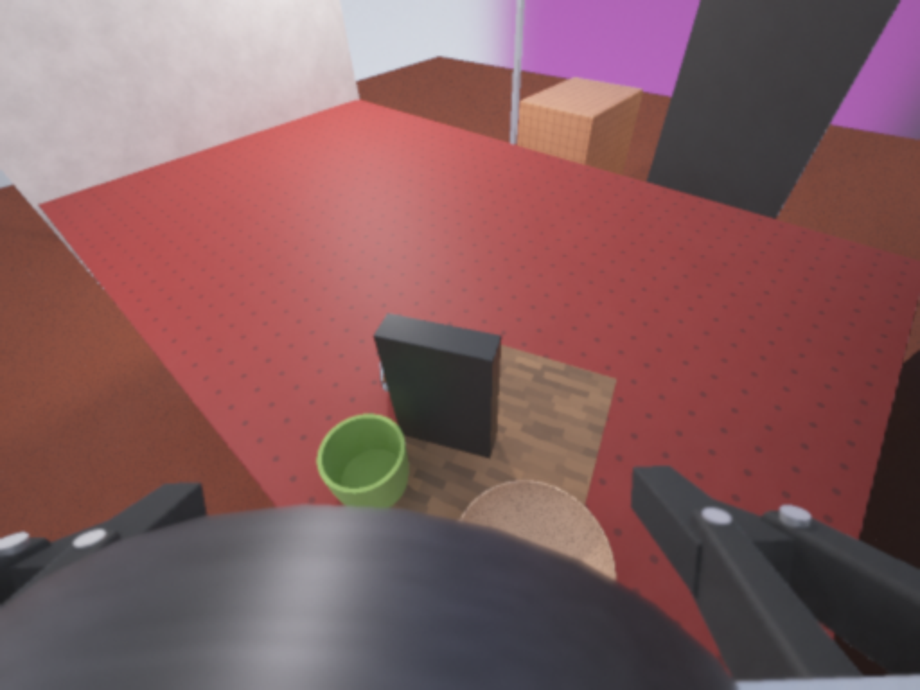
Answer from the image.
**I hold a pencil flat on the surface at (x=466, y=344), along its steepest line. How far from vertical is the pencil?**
89°

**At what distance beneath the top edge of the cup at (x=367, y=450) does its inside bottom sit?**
66 mm

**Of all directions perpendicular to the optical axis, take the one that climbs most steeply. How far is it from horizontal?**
43°

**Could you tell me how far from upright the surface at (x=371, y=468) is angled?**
90°

